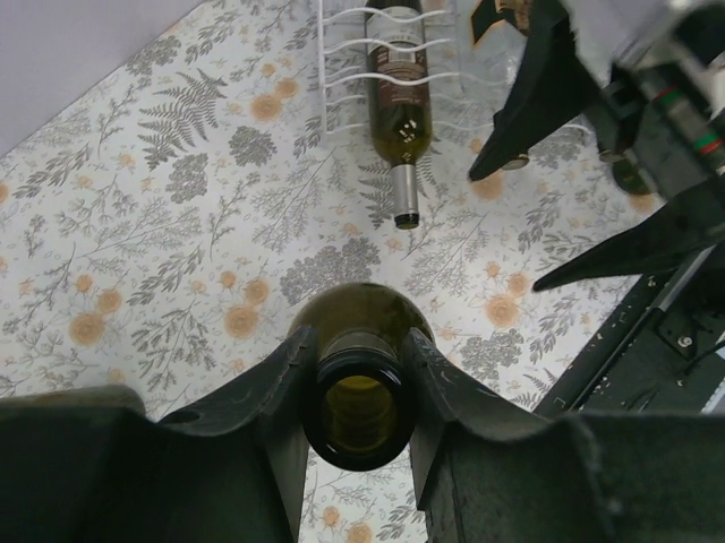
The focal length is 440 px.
the spot at (543, 128) range from camera (cm)	27.3
the spot at (175, 101) range from camera (cm)	58.8
the spot at (99, 112) range from camera (cm)	57.7
the spot at (271, 63) range from camera (cm)	60.8
the spot at (239, 209) range from camera (cm)	56.6
the spot at (354, 255) range from camera (cm)	56.5
camera depth of the spot at (517, 53) (cm)	40.4
